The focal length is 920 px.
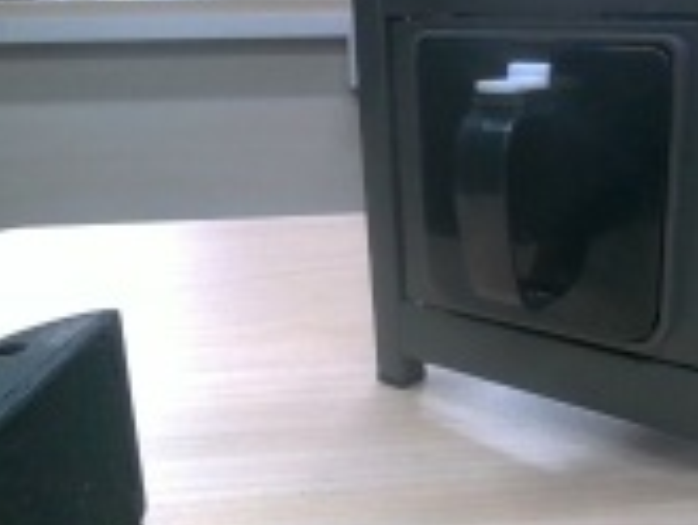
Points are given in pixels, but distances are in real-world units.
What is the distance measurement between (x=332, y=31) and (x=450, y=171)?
1.386m

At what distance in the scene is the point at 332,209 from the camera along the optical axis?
1.667 meters

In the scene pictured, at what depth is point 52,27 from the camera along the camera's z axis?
5.119 feet

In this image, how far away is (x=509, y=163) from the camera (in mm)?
196

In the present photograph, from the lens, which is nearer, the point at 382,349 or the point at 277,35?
the point at 382,349

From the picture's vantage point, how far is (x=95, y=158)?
5.363ft

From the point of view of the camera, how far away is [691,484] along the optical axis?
0.211 metres

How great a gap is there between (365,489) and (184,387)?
3.64 inches

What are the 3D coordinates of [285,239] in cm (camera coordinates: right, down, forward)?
(-3.0, -1.2, 47.5)

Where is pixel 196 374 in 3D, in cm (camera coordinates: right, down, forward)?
(-4.7, 3.6, 30.1)

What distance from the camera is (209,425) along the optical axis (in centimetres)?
26.5

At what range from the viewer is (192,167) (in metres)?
1.643

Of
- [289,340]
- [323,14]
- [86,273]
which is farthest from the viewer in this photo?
[323,14]

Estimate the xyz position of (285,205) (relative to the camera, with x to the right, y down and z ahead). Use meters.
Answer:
(-0.106, -0.100, 1.665)

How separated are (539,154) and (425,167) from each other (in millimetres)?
46

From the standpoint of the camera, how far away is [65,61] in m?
1.586

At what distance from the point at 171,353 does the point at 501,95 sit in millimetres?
167

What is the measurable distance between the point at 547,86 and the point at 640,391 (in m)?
0.075

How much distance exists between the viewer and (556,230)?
20.9 centimetres

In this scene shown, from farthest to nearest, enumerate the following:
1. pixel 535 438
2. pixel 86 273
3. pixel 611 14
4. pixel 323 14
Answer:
1. pixel 323 14
2. pixel 86 273
3. pixel 535 438
4. pixel 611 14

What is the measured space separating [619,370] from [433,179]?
2.72 inches

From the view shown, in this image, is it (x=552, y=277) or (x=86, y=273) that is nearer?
(x=552, y=277)

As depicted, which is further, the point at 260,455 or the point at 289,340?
the point at 289,340
